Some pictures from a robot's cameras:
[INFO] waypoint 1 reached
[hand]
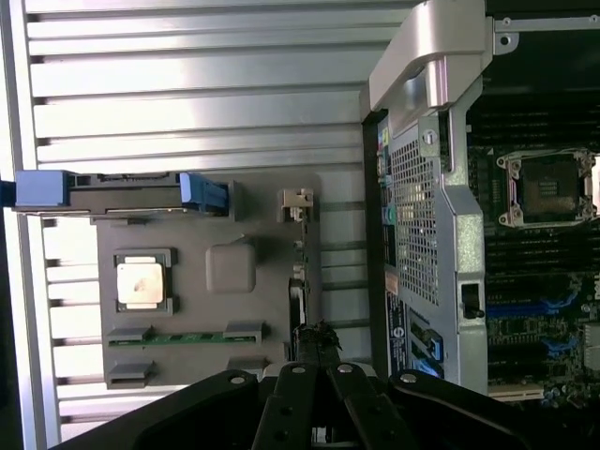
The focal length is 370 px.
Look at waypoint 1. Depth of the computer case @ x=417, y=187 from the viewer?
258 mm.
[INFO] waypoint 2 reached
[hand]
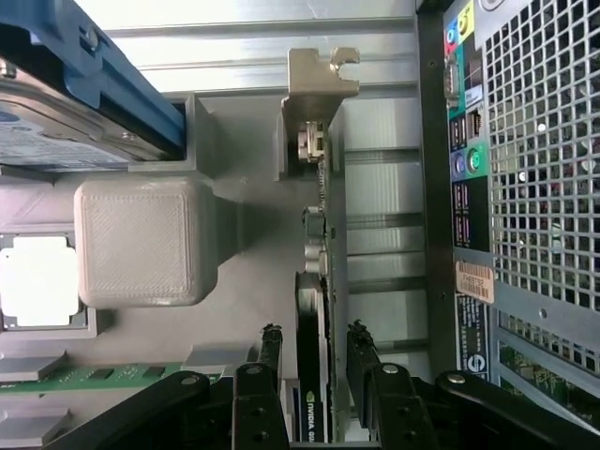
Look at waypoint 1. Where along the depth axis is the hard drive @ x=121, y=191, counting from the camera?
211 mm.
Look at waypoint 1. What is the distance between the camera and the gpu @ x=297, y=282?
301 mm.
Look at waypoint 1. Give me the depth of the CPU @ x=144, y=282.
346 mm.
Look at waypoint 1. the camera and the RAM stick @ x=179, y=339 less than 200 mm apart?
No.
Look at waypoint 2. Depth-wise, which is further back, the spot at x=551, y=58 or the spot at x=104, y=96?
The spot at x=551, y=58.
